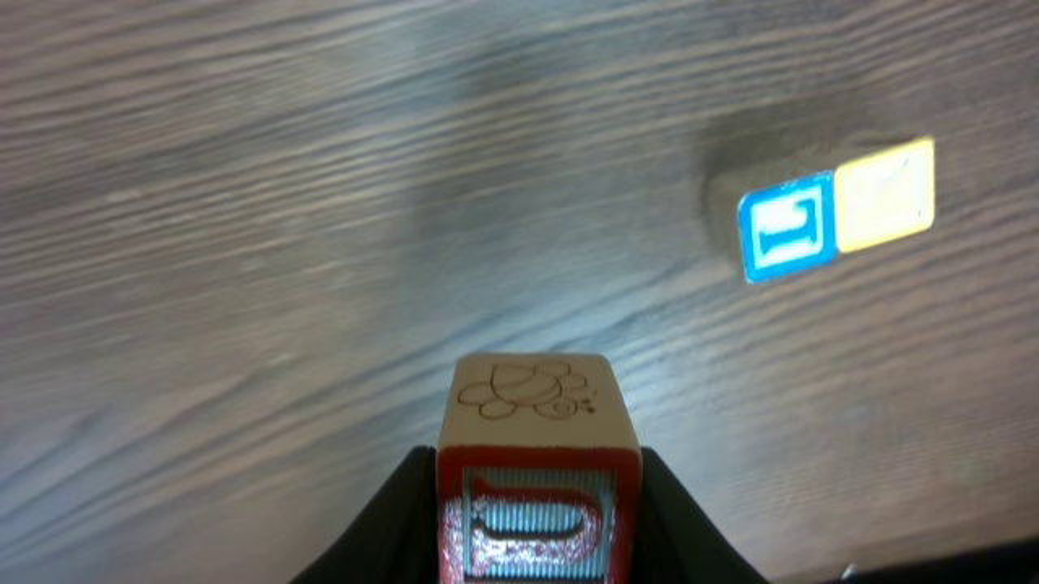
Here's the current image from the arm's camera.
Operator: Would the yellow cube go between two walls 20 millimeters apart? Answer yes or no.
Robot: no
